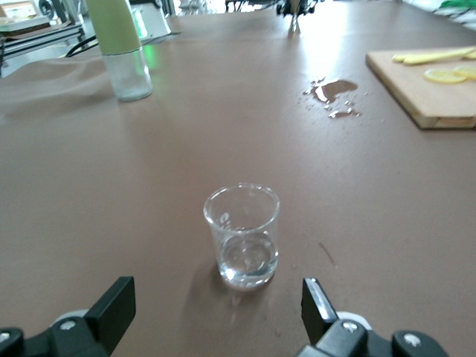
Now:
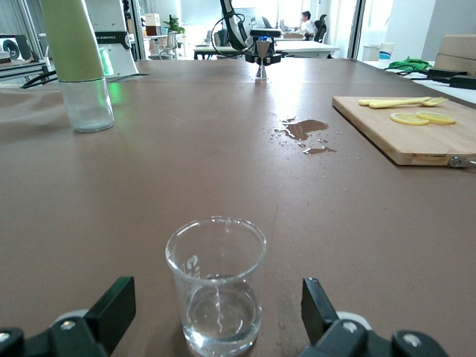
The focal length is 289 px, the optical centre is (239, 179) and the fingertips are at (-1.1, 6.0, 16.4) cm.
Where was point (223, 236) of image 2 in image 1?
[247, 198]
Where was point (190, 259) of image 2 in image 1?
[222, 216]
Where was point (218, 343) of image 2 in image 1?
[245, 277]
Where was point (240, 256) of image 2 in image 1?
[260, 213]
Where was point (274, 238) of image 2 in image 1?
[293, 198]
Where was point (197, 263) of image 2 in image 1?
[228, 218]
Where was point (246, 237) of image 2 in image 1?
[265, 199]
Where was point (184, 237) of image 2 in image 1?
[216, 200]
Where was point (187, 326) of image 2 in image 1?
[221, 264]
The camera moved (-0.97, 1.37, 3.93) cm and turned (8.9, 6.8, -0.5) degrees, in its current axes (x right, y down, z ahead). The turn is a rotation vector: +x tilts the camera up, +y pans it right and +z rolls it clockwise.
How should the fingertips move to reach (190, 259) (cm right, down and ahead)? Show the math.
Match in image 1: (222, 216)
Lens distortion: small
Corrected for the turn = (222, 216) rotated by (-8.9, -6.8, 0.5) degrees = (185, 264)
Shift in x = 185 - 190 = -5 px, too small to triangulate
Depth ≈ 16.3 cm
Right of the camera = (x - centre x) * depth / focal length = (190 - 239) * 16.3 / 289 = -2.8 cm
Down from the camera = (y - centre y) * depth / focal length = (259 - 179) * 16.3 / 289 = 4.5 cm
From the fingertips = (right, down, depth) - fingertips = (-2.8, 4.5, 16.3) - (-1.1, 6.0, 16.4) = (-1.7, -1.5, -0.1) cm
Is that point where the fingertips would close? maybe
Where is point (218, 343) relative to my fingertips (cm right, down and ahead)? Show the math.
Match in image 1: (245, 277)
Lens distortion: small, but the parallax is too slight for a reliable depth
Depth ≈ 14.6 cm
Right of the camera = (x - centre x) * depth / focal length = (218 - 239) * 14.6 / 289 = -1.1 cm
Down from the camera = (y - centre y) * depth / focal length = (343 - 179) * 14.6 / 289 = 8.3 cm
From the fingertips = (right, down, depth) - fingertips = (-1.1, 8.3, 14.6) - (-1.1, 6.0, 16.4) = (0.0, 2.3, -1.8) cm
Is that point where the fingertips would close? no
